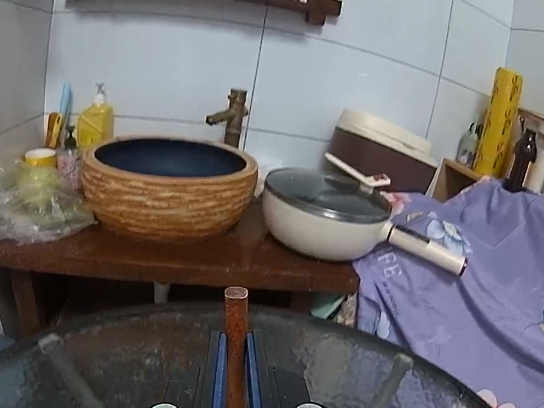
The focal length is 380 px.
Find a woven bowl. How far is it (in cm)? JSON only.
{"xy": [148, 187], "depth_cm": 63.6}
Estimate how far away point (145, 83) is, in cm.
94.2
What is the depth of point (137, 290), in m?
0.96
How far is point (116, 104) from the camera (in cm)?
95.6
